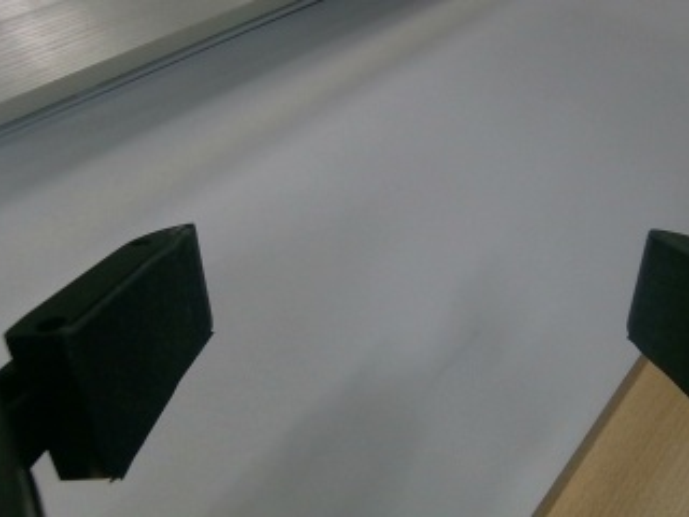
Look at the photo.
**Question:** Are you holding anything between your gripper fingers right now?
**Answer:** No, nothing.

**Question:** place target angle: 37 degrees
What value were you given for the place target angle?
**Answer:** The place target angle is 37 degrees.

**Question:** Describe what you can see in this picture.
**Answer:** Two dark gripper fingers are spread apart over a plain pale grey surface, with a light wood-coloured area at the bottom right and a pale, streaky panel at the top left.

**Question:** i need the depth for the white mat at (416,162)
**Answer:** I'd estimate 206mm.

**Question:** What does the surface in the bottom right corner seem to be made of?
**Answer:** Wood, or something wood-look.

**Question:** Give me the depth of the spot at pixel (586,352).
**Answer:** It's roughly 151mm from the lens.

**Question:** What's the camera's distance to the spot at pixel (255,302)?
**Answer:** Its depth is about 167mm.

